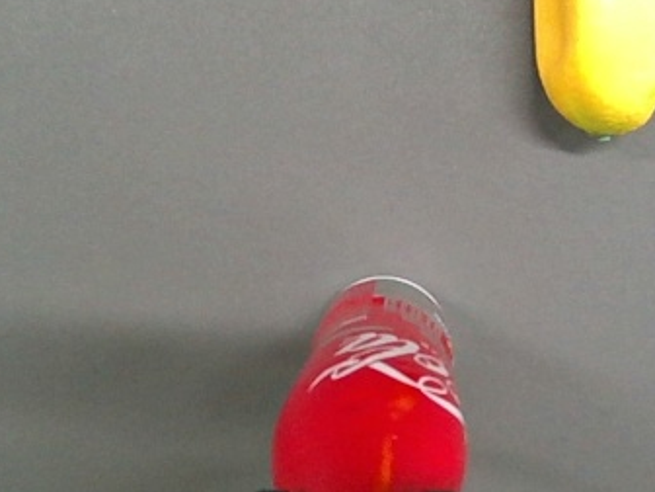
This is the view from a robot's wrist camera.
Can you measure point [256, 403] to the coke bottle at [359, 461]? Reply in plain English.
0.157 metres
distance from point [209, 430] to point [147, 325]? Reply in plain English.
Just about 0.051 metres.
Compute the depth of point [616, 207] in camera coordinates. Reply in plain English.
About 0.283 metres from the camera.
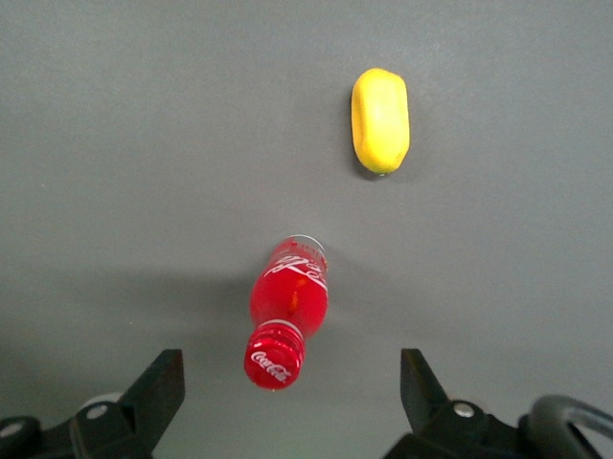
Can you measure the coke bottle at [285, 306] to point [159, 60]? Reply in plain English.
0.255 metres
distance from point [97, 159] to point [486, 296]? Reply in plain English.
Just about 0.391 metres.
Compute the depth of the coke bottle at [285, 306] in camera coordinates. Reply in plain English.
About 0.208 metres from the camera.
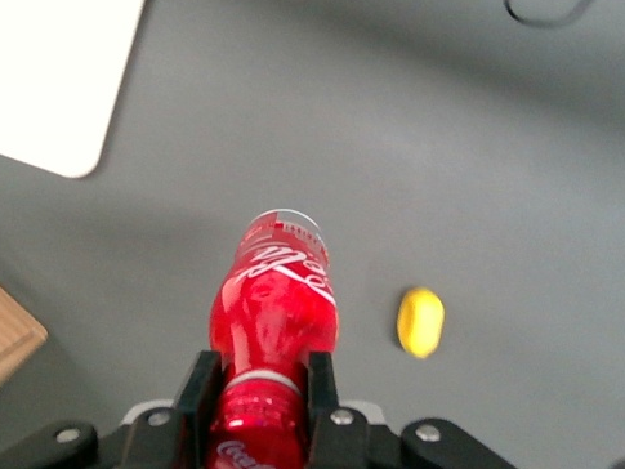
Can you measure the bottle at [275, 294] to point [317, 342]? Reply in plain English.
0.022 metres
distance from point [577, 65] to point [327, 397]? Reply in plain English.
Just about 0.622 metres.
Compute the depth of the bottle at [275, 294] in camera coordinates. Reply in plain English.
About 0.177 metres from the camera.
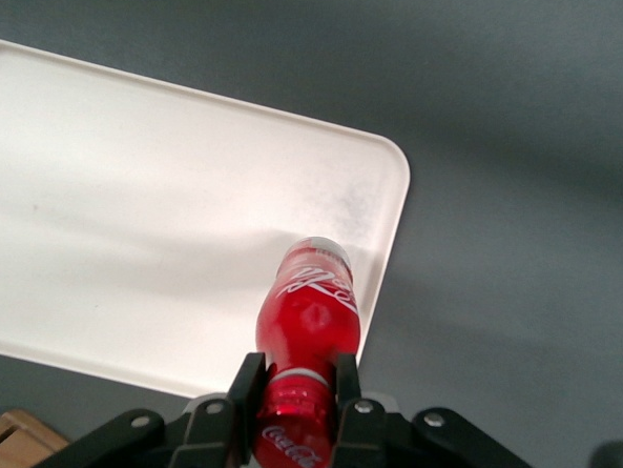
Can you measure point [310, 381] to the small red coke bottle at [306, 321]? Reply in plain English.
0.036 metres
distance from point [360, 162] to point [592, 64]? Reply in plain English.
Just about 0.208 metres.
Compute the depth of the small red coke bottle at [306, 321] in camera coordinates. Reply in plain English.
About 0.167 metres from the camera.
